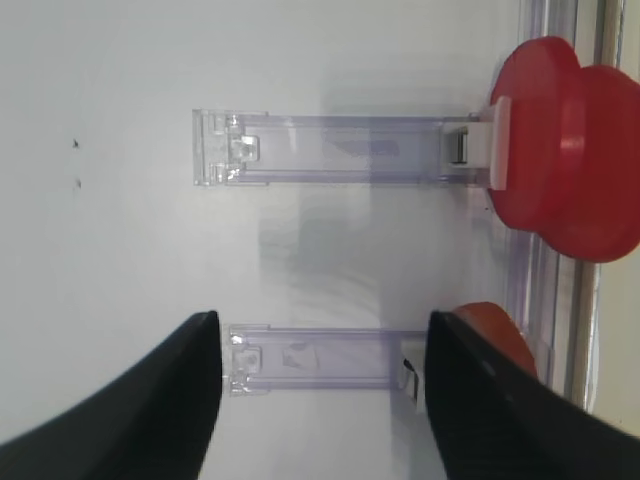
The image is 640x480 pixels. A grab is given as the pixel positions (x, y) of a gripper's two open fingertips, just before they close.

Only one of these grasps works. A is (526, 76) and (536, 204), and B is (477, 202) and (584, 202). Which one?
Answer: B

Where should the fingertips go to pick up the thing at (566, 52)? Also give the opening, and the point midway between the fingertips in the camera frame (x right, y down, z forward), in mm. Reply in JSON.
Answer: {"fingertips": [[469, 200], [593, 74]], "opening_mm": 70, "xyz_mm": [86, -33, 203]}

